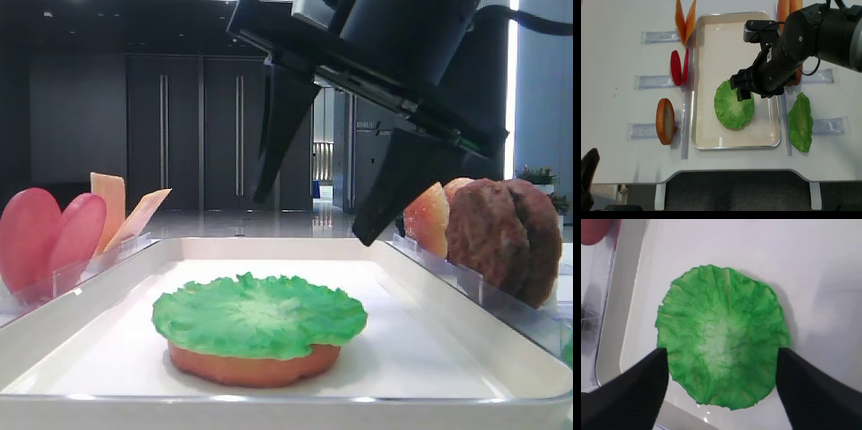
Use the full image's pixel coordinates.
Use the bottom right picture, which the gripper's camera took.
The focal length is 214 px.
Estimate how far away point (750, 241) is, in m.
0.188
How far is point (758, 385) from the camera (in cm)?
16.7
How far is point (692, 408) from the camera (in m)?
0.223
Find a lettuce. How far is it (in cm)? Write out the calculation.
Position in the image: (721, 353)
Opposite edges: (696, 401), (743, 275)
Size in the image = √((743 − 696)² + (401 − 275)²) = 134 px
Real size ≈ 10.8 cm
Depth = focal length × real size ÷ size in the image = 214 × 10.8 ÷ 134 = 17.2 cm
